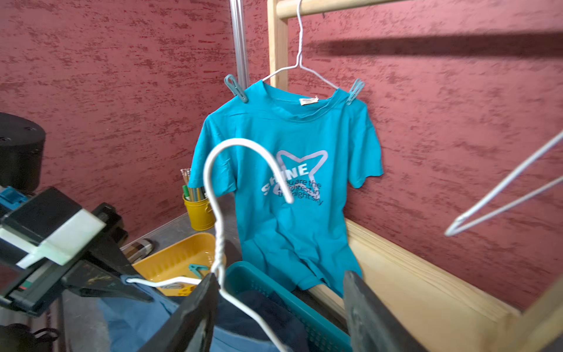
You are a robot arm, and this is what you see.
**what is distance between the grey-blue clothespin located at x=354, y=91 and the yellow tray located at x=171, y=258**
622 millimeters

**Q: distance between the teal t-shirt located at x=274, y=128 and the teal clothespin located at x=236, y=88?**
113 millimeters

**Calculate the distance from the loose clothespin located at x=196, y=269 to point x=361, y=170.**
522 millimeters

**Point x=121, y=20: more than 400 millimeters from the lens or not?**
yep

**What depth would a depth sensor at the camera report for the teal t-shirt located at x=274, y=128?**
448 millimeters

